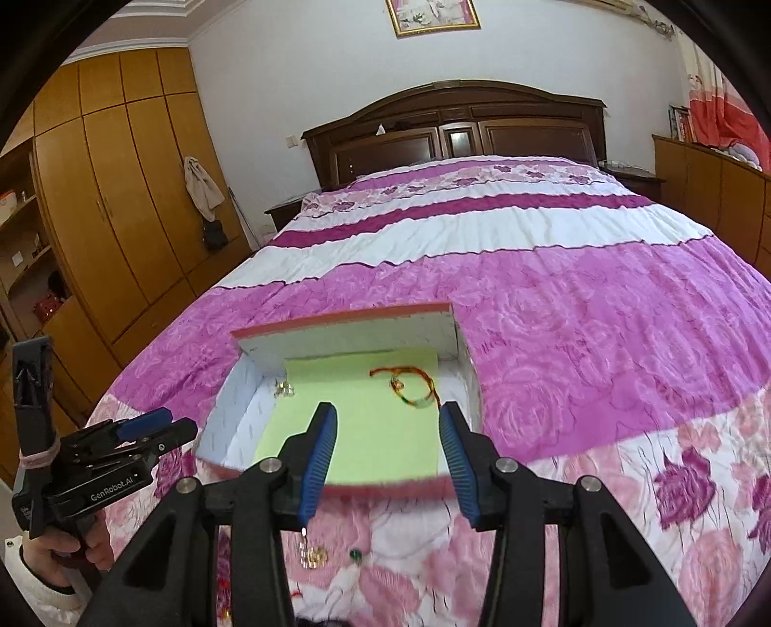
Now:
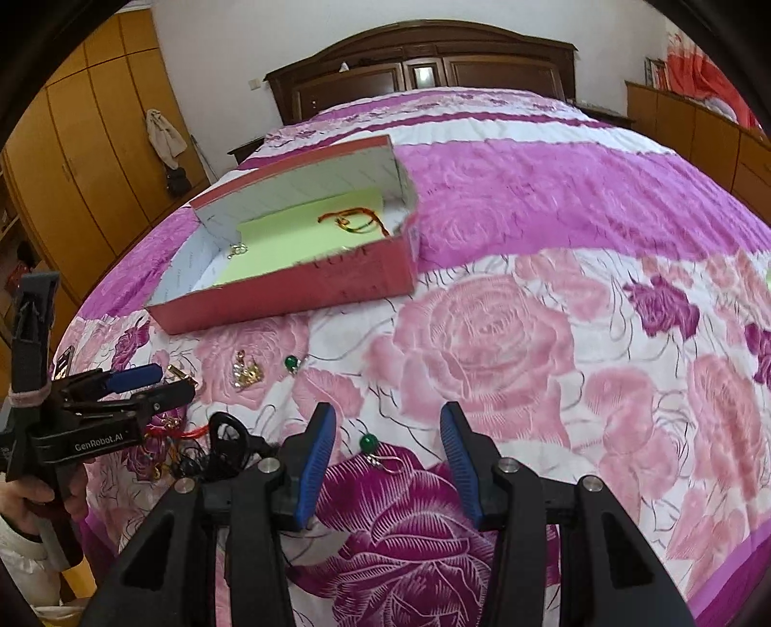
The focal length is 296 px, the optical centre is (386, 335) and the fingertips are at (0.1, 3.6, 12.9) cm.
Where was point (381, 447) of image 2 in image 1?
out of view
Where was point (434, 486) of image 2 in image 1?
out of view
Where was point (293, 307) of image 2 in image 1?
[353, 492]
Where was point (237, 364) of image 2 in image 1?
[302, 542]
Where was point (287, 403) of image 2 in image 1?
[355, 592]
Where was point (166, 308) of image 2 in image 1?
[217, 465]
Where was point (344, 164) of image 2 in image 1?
[399, 325]
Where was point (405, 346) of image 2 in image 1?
[457, 554]
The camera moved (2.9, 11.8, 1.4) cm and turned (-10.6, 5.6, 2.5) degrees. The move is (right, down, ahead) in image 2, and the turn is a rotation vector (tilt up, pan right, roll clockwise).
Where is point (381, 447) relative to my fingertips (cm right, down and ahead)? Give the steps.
Match in image 1: out of view, so can't triangulate
Depth ~ 14.2 cm
Right of the camera ~ -0.3 cm
Down from the camera ~ 5.6 cm
Offset = (right, down, depth) - fingertips = (-0.3, 5.6, 14.2) - (0.1, 3.6, 12.9) = (-0.4, 2.0, 1.3) cm
Between the fingers? no
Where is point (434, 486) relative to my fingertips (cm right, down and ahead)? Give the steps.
Match in image 1: out of view, so can't triangulate
Depth ~ 12.1 cm
Right of the camera ~ 2.2 cm
Down from the camera ~ 6.9 cm
Offset = (right, down, depth) - fingertips = (2.2, 6.9, 12.1) - (0.1, 3.6, 12.9) = (2.1, 3.3, -0.8) cm
Between the fingers? no
